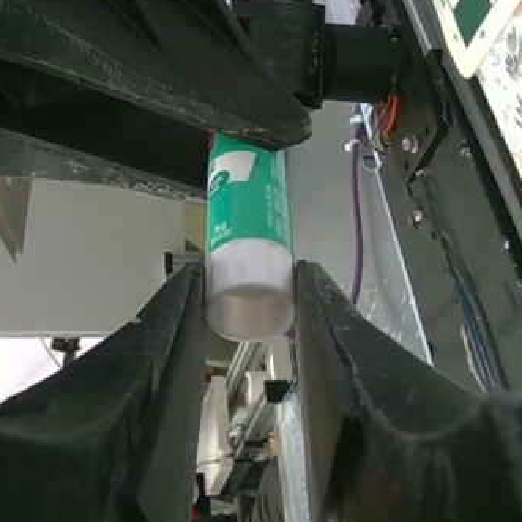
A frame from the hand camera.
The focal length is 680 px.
| the glue stick aperture needed | 1.8 cm. |
| the glue stick range from camera | 13.6 cm. |
